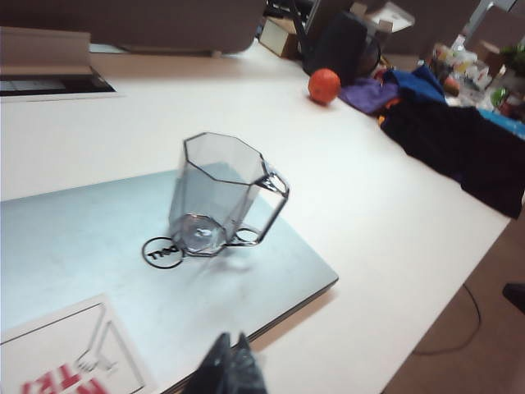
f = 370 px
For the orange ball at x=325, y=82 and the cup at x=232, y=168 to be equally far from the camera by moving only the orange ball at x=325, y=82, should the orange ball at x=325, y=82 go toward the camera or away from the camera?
Toward the camera
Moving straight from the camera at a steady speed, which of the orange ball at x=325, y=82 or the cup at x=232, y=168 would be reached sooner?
The cup
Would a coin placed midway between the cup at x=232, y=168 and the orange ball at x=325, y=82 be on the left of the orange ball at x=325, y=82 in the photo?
Yes
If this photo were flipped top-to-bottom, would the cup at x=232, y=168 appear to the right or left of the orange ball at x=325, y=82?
Left
